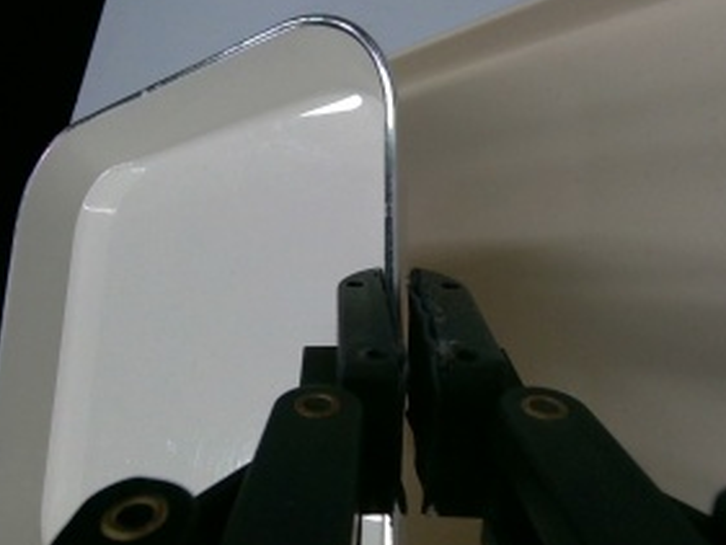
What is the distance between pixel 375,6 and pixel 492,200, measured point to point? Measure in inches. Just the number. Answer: 4.6
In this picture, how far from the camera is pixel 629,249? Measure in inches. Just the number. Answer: 5.3
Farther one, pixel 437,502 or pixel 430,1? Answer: pixel 430,1
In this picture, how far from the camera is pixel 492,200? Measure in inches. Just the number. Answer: 6.4
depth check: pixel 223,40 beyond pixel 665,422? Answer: Yes.
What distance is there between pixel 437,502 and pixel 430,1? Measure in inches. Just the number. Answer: 7.4
